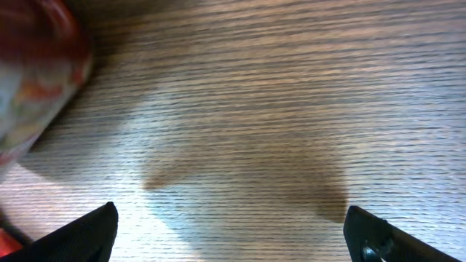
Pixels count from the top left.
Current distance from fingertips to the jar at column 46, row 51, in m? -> 0.085
